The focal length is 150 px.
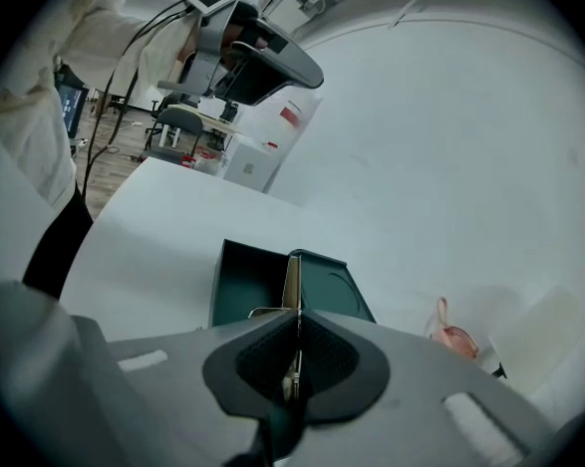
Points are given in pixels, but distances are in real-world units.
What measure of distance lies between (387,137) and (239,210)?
561mm

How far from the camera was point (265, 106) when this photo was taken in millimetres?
754

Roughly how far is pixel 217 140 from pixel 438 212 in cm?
484.4

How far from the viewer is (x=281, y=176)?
0.942 m

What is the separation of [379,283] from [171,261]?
496mm

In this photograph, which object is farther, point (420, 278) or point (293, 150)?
point (293, 150)

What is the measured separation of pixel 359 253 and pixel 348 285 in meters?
0.226

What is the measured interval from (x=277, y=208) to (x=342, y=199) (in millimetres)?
247

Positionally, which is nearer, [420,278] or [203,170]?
[420,278]

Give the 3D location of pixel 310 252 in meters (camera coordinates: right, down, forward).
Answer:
(0.031, 0.033, 0.263)

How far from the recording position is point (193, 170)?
1.331 ft

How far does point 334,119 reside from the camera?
654mm

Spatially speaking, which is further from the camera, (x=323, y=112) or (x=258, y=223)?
(x=323, y=112)

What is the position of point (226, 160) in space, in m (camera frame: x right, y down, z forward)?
(-0.416, -0.456, 0.861)

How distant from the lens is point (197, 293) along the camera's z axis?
7.84 inches

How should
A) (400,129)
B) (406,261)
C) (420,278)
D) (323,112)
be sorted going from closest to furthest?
(420,278)
(406,261)
(400,129)
(323,112)

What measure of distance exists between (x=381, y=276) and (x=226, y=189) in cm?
53.5

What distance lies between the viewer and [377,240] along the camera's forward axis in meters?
0.423

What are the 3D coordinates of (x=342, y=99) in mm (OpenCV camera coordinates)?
(261, -731, 633)

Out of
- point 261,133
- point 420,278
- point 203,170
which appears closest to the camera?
point 420,278

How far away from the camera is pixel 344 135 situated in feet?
1.929

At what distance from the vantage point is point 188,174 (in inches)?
14.99

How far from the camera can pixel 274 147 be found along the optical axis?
2.944 feet
